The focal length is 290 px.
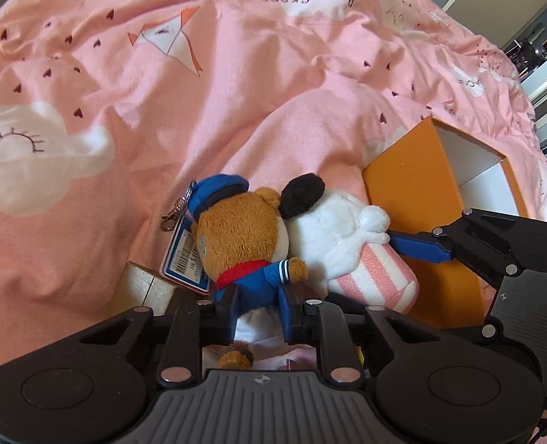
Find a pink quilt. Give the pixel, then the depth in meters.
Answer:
(221, 80), 0.279 meters

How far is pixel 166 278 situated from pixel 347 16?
0.502m

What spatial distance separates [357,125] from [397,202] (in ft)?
0.317

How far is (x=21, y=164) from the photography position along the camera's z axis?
0.137 metres

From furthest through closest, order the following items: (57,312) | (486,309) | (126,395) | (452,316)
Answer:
(452,316), (486,309), (57,312), (126,395)

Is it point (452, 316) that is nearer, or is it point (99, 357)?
point (99, 357)

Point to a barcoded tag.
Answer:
(185, 261)

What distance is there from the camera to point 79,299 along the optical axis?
0.154 m

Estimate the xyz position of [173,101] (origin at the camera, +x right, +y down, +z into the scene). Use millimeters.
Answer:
(-96, -118, 253)

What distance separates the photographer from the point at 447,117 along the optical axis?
17.04 inches

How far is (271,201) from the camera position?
0.618ft

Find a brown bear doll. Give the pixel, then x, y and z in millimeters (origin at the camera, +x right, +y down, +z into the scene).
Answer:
(245, 242), at (-16, 11, 160)

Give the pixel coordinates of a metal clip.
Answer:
[176,215]

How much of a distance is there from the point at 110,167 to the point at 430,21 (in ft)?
3.233

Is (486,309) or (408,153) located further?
(408,153)

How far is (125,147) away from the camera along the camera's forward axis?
8.76 inches

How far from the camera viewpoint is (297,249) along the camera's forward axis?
189 mm

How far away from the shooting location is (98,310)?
0.169m

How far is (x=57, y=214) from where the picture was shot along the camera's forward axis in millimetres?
147

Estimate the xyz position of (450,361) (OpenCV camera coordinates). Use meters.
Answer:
(0.046, 0.036, 0.058)

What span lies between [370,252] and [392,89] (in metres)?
0.370
